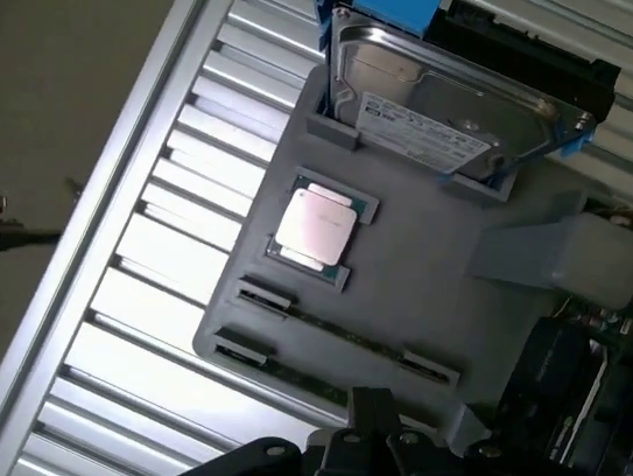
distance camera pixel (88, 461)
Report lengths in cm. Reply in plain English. Its depth is about 30.6 centimeters.
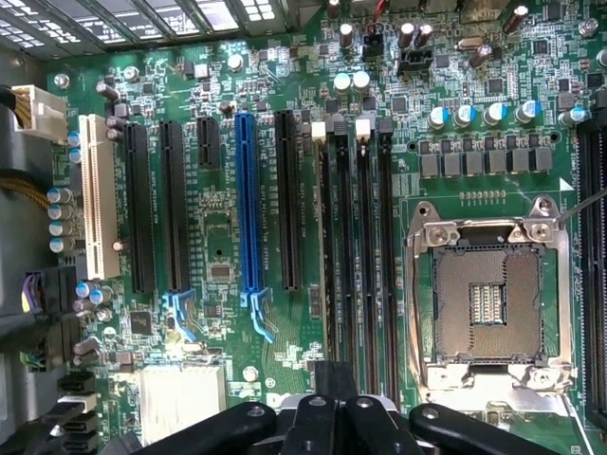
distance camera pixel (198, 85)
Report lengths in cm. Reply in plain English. Its depth is about 19.9 centimeters.
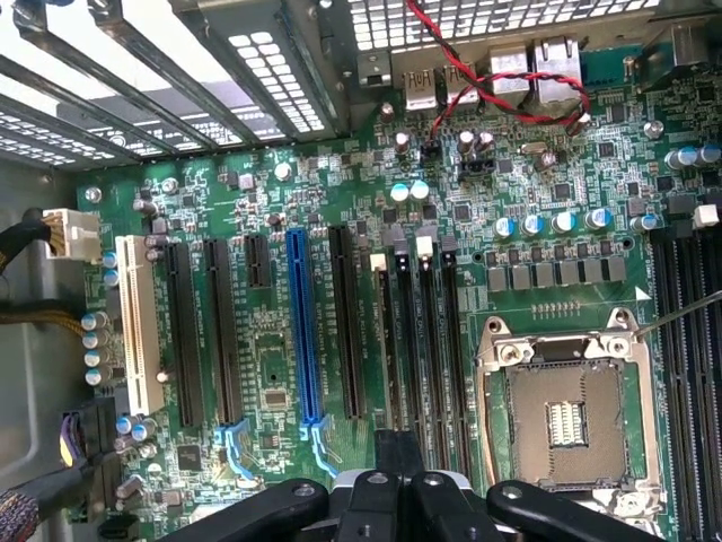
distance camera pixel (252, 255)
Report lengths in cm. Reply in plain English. Its depth is about 20.8 centimeters.
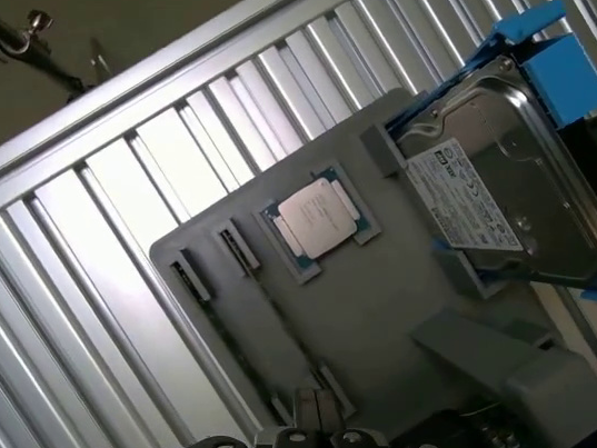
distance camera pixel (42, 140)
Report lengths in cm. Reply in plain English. Its depth is about 28.5 centimeters.
